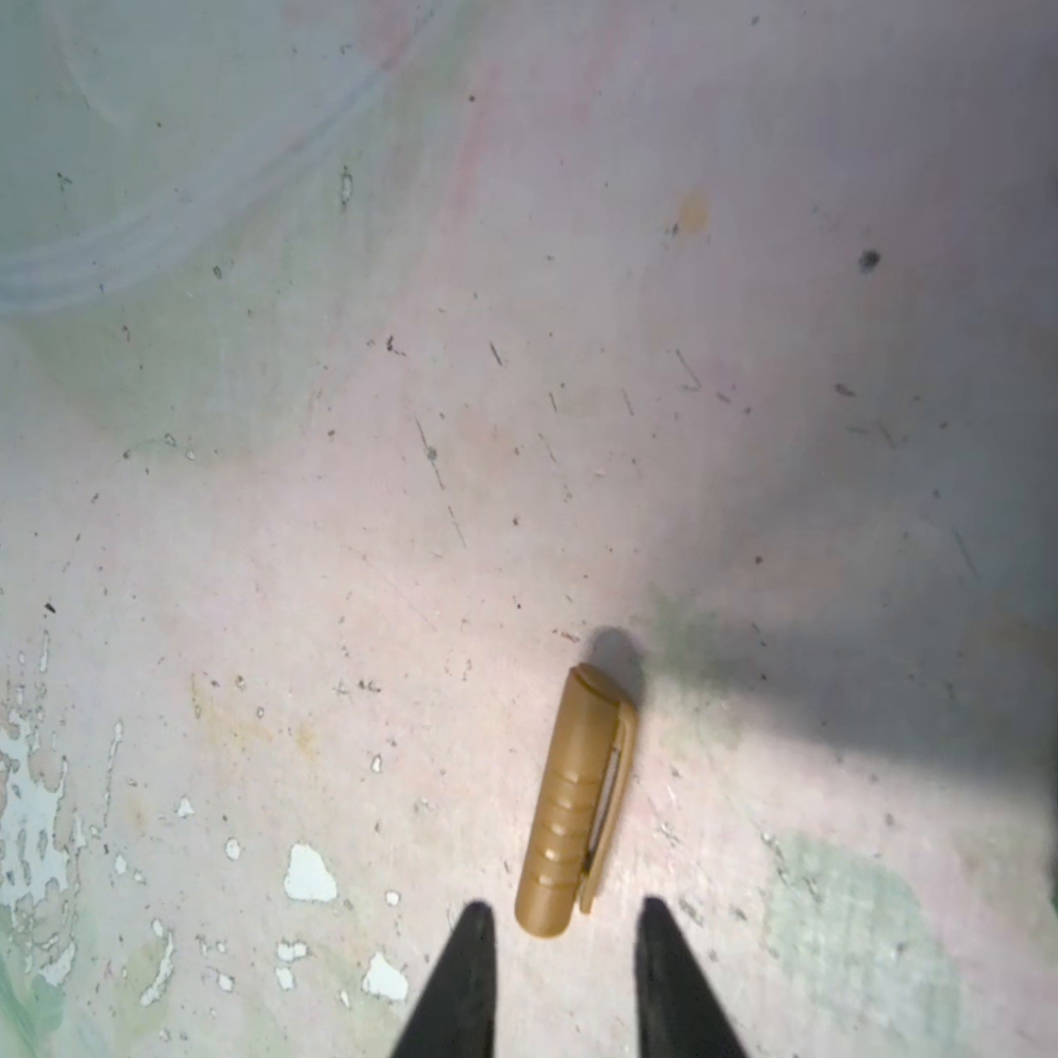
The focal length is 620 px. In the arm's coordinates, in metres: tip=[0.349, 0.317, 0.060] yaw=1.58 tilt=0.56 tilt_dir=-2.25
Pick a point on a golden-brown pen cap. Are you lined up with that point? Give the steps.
Golden-brown pen cap: at (593, 722)
Spot straight below the gripper: (644, 797)
Gap right in the picture ≈ -0.008 m
Gap up in the picture ≈ 0.018 m
Picture right, in the arm's axes = (cos(yaw), sin(yaw)) = (cos(1.58), sin(1.58)) = (-0.009, 1.000)
Picture up, in the arm's axes = (-sin(yaw), cos(yaw)) = (-1.000, -0.009)
Move = gap right × picture right + gap up × picture up = -0.008 × (-0.009, 1.000) + 0.018 × (-1.000, -0.009) = (-0.018, -0.008) m
Goal = tip + move = (0.349, 0.317) + (-0.018, -0.008) = (0.331, 0.309) m
Distance to move = √((-0.018)² + (-0.008)²) = 0.01970 m
Lined up (within 0.02 m)? 0.01970 < 0.02, so yes
